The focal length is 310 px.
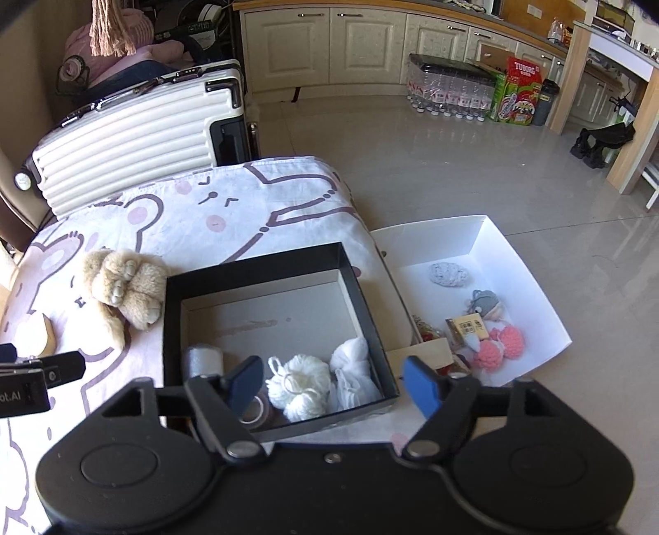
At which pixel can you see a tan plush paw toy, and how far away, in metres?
(120, 288), 0.304 metres

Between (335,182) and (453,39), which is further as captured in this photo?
(453,39)

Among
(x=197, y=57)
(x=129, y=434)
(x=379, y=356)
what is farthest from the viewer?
(x=197, y=57)

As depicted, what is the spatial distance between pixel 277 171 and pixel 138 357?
0.391 meters

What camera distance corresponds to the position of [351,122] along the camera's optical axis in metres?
1.065

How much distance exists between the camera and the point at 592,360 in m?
0.489

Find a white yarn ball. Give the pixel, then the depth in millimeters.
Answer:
(301, 385), 255 millimeters

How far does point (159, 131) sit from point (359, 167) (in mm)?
582

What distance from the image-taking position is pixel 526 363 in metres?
0.474

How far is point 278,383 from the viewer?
25.4 cm

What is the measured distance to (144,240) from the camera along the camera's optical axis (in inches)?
16.89

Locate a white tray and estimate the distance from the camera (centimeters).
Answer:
(531, 296), 47.2 centimeters

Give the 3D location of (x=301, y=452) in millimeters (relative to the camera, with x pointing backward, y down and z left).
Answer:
(-56, 34, 7)

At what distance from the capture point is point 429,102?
1111 millimetres

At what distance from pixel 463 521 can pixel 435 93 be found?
139.8 centimetres

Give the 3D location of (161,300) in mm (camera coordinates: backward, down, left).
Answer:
(-339, 17, 217)

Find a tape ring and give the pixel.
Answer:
[253,410]

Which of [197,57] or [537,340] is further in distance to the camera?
[197,57]

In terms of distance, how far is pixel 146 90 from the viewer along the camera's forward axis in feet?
1.349

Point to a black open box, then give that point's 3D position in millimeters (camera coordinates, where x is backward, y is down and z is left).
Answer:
[173, 329], at (-285, 45, 168)

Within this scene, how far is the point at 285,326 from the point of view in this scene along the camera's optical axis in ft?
1.131

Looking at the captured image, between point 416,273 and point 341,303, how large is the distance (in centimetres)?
28.4
